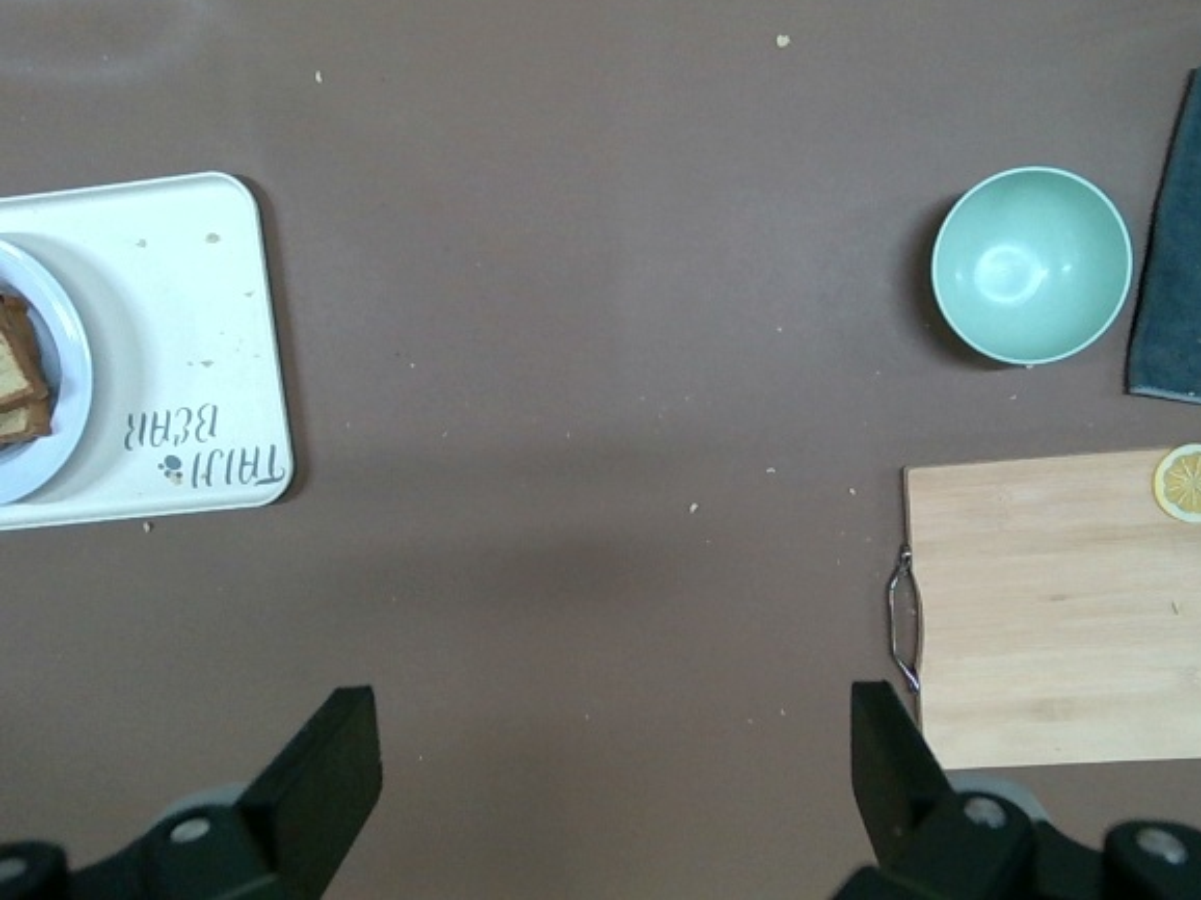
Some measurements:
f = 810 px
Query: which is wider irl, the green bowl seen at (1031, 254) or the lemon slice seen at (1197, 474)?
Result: the green bowl
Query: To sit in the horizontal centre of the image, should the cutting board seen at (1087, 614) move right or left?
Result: left
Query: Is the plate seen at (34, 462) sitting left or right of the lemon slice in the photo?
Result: left
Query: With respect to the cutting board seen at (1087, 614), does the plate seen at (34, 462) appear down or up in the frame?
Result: up
